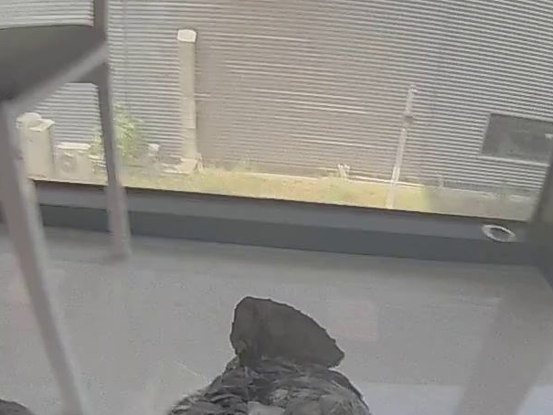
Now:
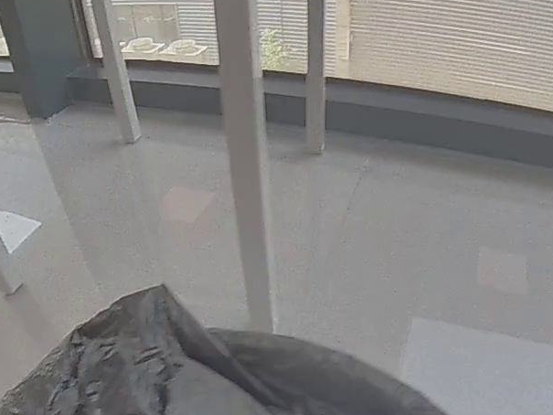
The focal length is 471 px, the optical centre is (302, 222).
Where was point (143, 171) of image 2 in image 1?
out of view
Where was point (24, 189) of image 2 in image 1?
out of view
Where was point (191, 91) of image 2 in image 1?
hidden
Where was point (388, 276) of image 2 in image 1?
[176, 359]
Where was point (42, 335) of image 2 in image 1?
out of view
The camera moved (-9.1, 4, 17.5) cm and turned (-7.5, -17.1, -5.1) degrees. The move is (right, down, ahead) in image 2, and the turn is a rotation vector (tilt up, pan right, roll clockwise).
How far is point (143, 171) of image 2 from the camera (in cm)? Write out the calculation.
Match in image 1: out of view, so can't triangulate
Depth ≈ 73.2 cm
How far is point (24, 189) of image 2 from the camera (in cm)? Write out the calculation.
Match in image 1: out of view, so can't triangulate
Depth ≈ 70.3 cm
